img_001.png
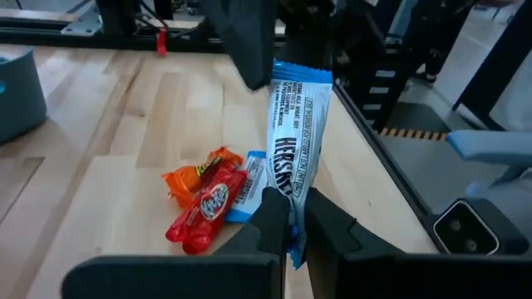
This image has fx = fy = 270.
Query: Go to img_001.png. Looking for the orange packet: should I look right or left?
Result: left
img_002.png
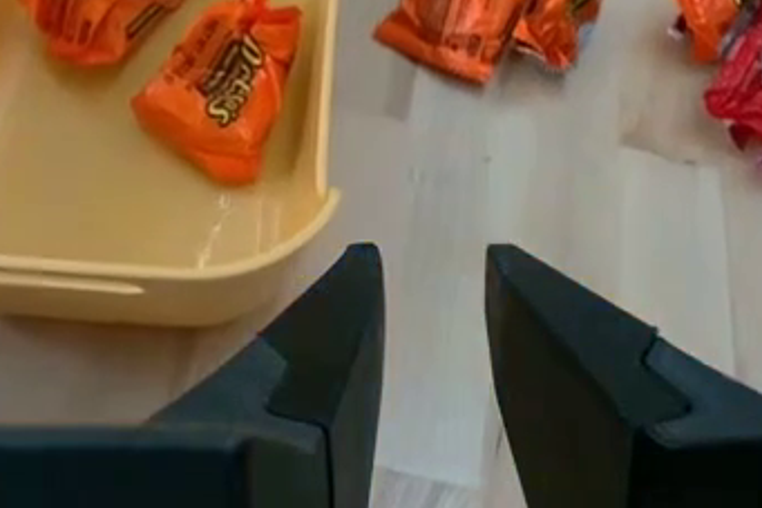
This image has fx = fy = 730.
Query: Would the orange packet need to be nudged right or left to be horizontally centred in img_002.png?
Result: right
